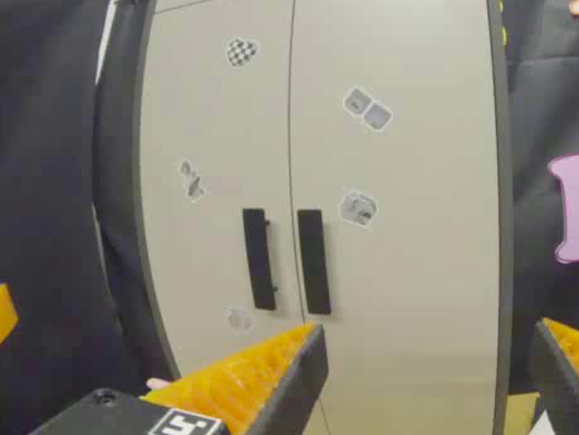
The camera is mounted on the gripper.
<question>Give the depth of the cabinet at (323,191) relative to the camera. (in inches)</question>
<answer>19.2 inches</answer>
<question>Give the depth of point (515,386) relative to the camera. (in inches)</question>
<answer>34.3 inches</answer>
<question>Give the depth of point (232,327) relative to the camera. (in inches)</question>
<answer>22.8 inches</answer>
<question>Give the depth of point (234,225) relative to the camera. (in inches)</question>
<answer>21.2 inches</answer>
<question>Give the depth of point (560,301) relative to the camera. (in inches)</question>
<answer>33.5 inches</answer>
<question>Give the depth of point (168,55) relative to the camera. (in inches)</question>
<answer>21.8 inches</answer>
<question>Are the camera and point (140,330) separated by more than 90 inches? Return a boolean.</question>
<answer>false</answer>
